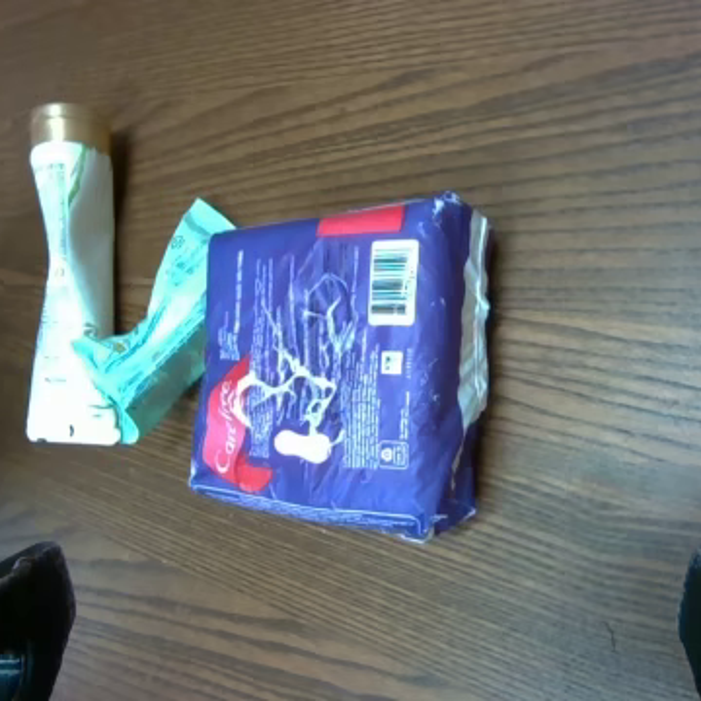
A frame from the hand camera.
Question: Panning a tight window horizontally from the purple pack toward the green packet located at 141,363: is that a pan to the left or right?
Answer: left

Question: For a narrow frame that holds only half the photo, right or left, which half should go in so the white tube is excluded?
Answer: right

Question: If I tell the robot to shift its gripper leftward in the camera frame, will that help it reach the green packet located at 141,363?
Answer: yes

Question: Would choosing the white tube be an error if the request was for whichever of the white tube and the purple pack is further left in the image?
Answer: no

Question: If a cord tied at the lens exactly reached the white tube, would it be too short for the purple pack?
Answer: no

